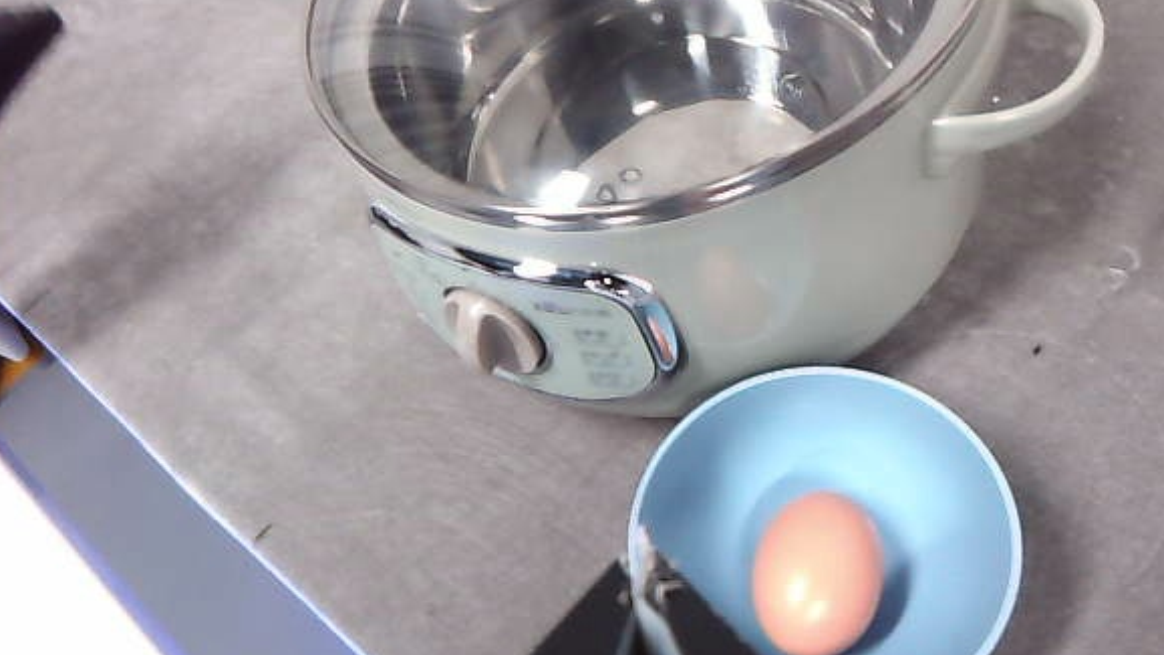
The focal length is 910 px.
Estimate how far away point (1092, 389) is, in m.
0.348
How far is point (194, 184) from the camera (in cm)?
51.2
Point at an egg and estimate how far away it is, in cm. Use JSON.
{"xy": [818, 573], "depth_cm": 29.6}
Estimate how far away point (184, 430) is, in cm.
42.9
